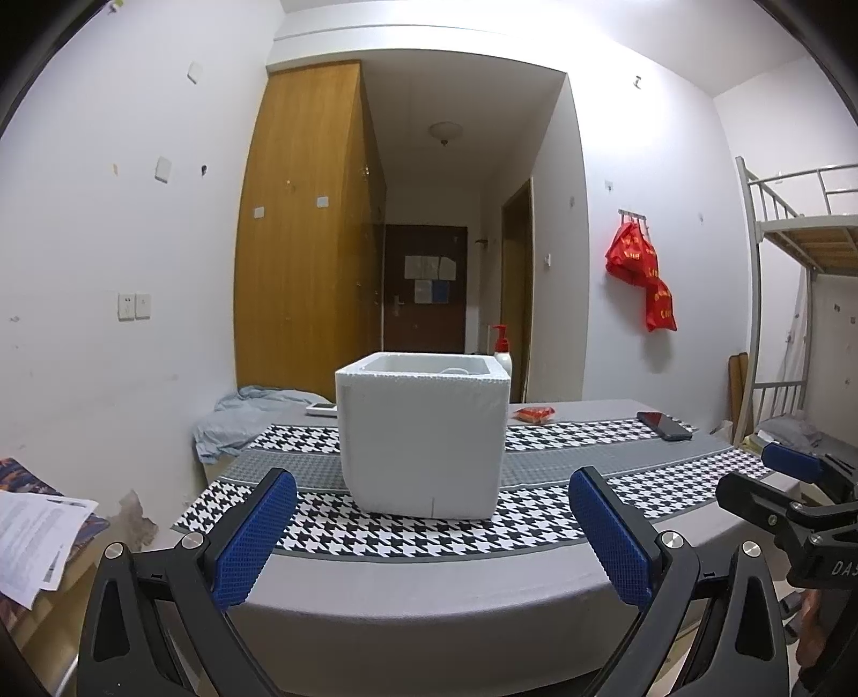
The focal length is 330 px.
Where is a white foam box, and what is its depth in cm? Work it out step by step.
Position in the image: (424, 440)
Edge pixels: (339, 432), (504, 439)
Size in pixels = √((504 - 339)² + (439 - 432)²) = 165 px
Physical size ≈ 16.8 cm
Distance from the camera = focal length · physical size / size in pixels = 330 · 16.8 / 165 = 33.6 cm
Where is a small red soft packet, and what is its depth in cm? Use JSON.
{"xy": [534, 414], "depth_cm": 66.3}
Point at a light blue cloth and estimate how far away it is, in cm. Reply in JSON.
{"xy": [242, 424], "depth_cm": 121.0}
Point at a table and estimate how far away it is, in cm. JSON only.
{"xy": [429, 579], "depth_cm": 24.8}
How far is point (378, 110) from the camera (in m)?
1.940
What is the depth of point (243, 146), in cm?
126.2
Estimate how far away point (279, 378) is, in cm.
160.9
